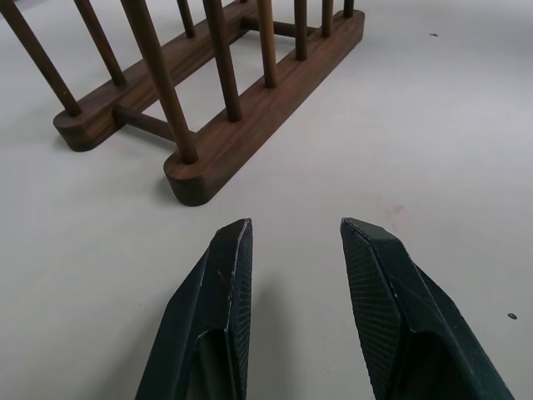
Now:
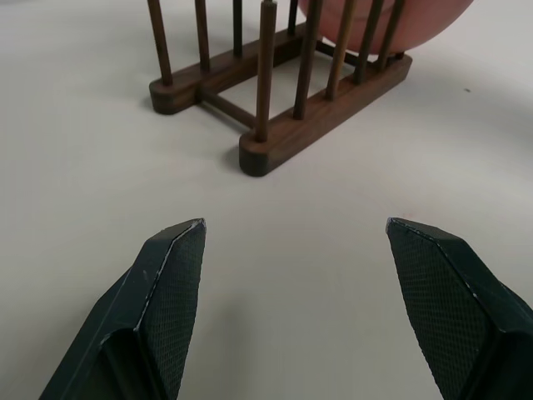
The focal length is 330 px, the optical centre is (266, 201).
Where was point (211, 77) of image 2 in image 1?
[128, 94]
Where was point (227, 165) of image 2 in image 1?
[164, 197]
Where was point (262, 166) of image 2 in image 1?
[201, 191]
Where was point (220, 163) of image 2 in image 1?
[155, 197]
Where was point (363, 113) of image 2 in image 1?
[318, 92]
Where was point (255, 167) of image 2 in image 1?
[192, 195]
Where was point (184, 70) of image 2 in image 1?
[93, 93]
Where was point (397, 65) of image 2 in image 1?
[348, 24]
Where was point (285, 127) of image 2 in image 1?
[219, 135]
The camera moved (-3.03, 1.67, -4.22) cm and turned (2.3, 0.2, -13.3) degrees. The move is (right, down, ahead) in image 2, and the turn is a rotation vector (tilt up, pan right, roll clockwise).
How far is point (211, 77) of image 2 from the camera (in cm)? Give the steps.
Same point in image 1: (128, 94)
Lens distortion: small
With the camera's turn undone = (128, 94) rotated by (-2.3, -0.2, 13.3) degrees = (155, 80)
Parallax in x = 155 - 211 = -56 px
Pixels from centre = 155 - 266 = -111 px
Depth = (focal length × move right - pixels from centre × move ahead) / parallax = (330 × (-3.03) - (-111) × (-4.22)) / (-56) = (-999.9 - 468.42) / (-56) = -1468.32 / (-56) = 26.2 cm
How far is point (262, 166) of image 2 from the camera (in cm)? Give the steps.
Same point in image 1: (201, 191)
Lens distortion: small
With the camera's turn undone = (201, 191) rotated by (-2.3, -0.2, 13.3) degrees = (202, 189)
Parallax in x = 202 - 262 = -60 px
Pixels from centre = 202 - 266 = -64 px
Depth = (focal length × move right - pixels from centre × move ahead) / parallax = (330 × (-3.03) - (-64) × (-4.22)) / (-60) = (-999.9 - 270.08) / (-60) = -1269.98 / (-60) = 21.2 cm
